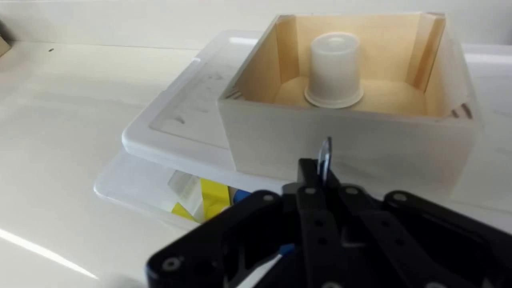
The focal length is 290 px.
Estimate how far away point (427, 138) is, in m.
0.147
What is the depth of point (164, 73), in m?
0.562
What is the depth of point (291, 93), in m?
0.276
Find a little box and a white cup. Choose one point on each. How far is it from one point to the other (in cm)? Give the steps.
Little box: pixel (402, 134), depth ≈ 15.1 cm
White cup: pixel (333, 91), depth ≈ 24.5 cm
Offset across the image ≈ 4.1 cm
Depth offset = 24.5 - 15.1 = 9.4 cm
Straight-line distance = √(offset across the image² + depth offset²) = √(4.1² + 9.4²) = 10.3 cm
